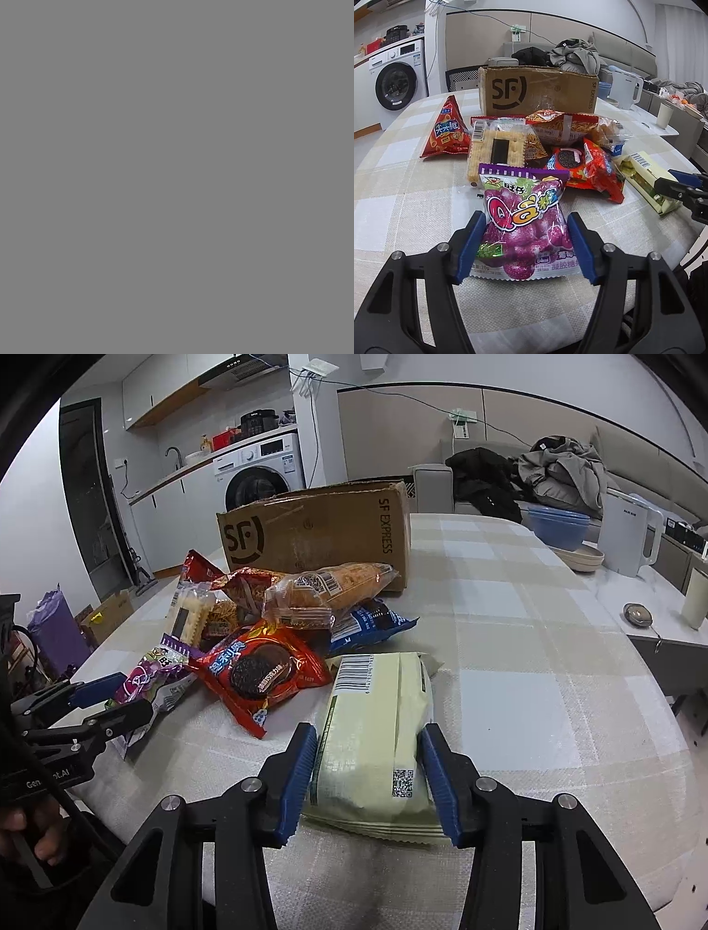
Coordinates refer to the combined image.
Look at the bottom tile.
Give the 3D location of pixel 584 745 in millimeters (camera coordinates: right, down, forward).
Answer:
(150, 65, 129)

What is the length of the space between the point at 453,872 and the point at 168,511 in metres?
2.96

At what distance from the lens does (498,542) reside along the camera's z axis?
1.455 feet

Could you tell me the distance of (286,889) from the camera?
0.311 ft

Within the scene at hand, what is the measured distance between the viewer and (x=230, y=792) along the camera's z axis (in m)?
0.07

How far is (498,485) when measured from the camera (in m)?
1.36

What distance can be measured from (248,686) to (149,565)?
3333mm

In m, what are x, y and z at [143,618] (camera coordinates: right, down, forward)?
(-0.342, -0.045, 0.365)

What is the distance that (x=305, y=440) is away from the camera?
152.2 cm

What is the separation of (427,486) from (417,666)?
1.57 m

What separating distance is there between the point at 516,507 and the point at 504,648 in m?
1.50

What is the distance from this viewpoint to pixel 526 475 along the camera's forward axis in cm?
138.4

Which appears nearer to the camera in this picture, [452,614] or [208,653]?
[208,653]

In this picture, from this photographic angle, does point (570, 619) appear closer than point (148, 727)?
No

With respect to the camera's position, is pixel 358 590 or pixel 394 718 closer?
pixel 394 718

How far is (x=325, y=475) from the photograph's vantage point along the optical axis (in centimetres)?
170.6

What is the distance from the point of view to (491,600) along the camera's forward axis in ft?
0.92
